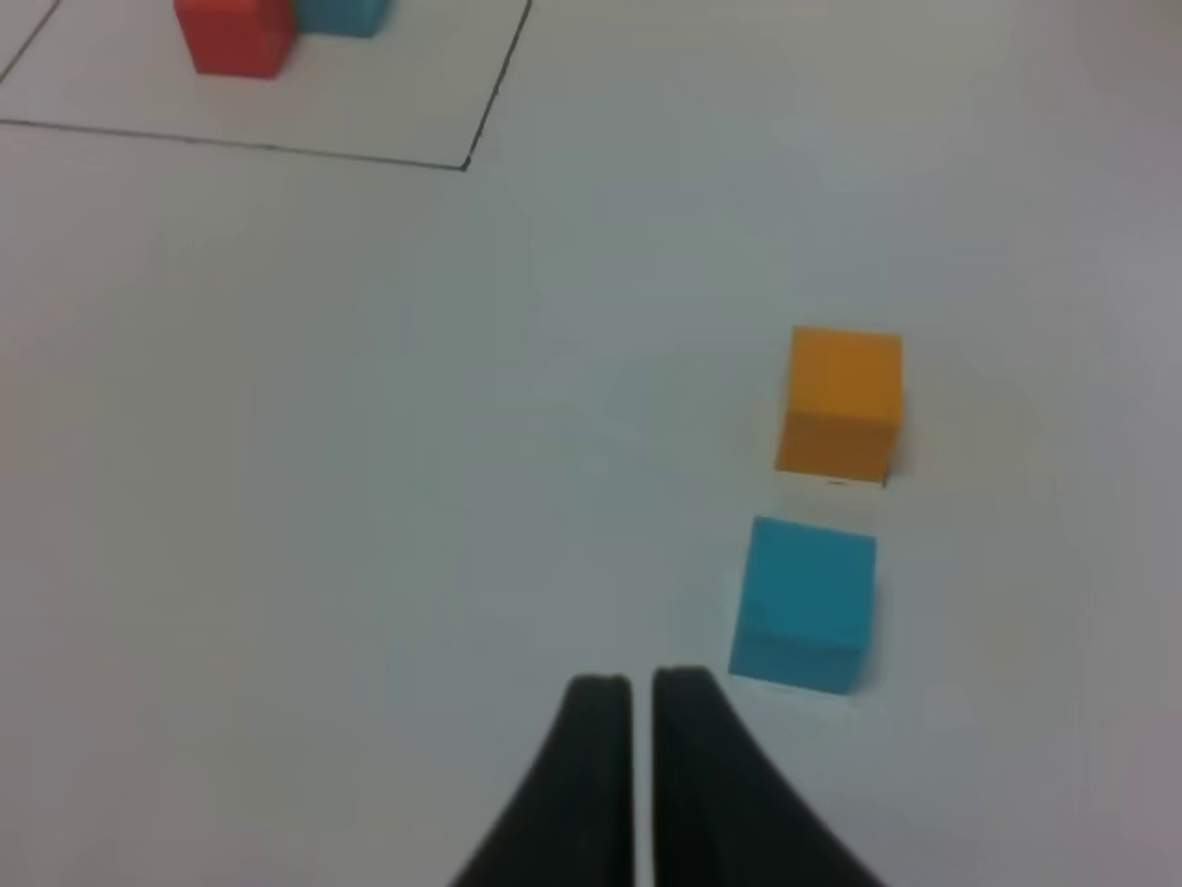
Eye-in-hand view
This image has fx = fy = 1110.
If you stood in front of the camera, facing it, which way, left or right, would you turn your head to look straight at the cyan-blue block near (806, 610)?
Answer:
Left
If the red cube near (241, 37) had to be moved to sit on the centre marker, should it go left or right?
Answer:
Right
Suppose a depth sensor's output is colored so far things are bright and near things are dark. Which of the red cube near (241, 37) or the cyan-blue block near (806, 610) shows up brighter?
Answer:
The red cube
To push the orange cube near (843, 416) away from the red cube near (241, 37), which side of the orange cube near (843, 416) does my hand go on, left or right, from the camera's view?
Answer:
Left
With 12 o'clock as straight ahead, which is closer to the direction of the cyan-blue block near (806, 610) for a viewer at the camera looking where it looks: 3 o'clock or 9 o'clock?
Answer:
3 o'clock
In a coordinate system for this image where y increases upward, would the cyan-blue block near (806, 610) get a higher y value than the orange cube near (843, 416)?
Answer:
No
